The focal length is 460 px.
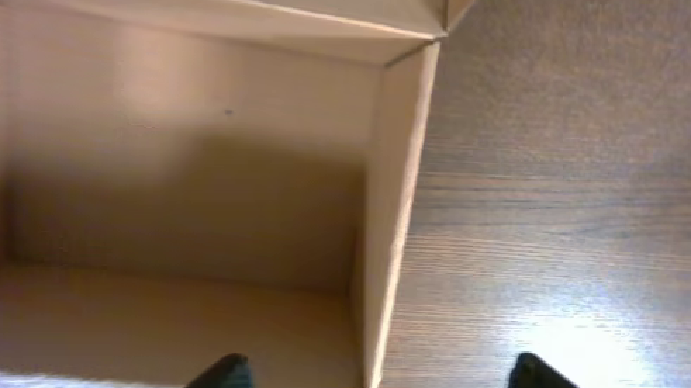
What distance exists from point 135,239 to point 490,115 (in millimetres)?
210

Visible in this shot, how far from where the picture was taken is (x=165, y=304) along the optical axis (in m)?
0.237

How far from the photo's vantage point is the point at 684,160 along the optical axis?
0.264m

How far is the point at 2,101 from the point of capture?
24.6cm

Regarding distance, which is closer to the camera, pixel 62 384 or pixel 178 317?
pixel 178 317

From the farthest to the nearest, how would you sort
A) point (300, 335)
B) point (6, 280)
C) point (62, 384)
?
point (62, 384) → point (6, 280) → point (300, 335)

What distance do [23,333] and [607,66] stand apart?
1.040ft

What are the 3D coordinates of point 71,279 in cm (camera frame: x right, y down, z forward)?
(-14.4, 4.5, 25.1)

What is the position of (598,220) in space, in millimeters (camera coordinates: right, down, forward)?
(157, 16, 269)

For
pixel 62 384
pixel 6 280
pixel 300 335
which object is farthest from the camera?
pixel 62 384

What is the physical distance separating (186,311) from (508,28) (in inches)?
8.85

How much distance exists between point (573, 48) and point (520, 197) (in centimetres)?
8.9

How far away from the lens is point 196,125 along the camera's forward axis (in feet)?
0.825

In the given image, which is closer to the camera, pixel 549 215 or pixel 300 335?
pixel 300 335

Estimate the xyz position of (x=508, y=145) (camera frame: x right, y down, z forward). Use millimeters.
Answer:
(95, -28, 259)

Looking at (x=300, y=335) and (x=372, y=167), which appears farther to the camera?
(x=372, y=167)

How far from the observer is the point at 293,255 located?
0.877 ft

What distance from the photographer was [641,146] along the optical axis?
0.857 feet

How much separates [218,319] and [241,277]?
4.4 centimetres

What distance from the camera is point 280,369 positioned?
192 mm

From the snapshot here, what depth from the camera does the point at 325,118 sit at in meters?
0.252

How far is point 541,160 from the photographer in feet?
0.856

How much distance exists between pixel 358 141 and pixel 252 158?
0.058 metres
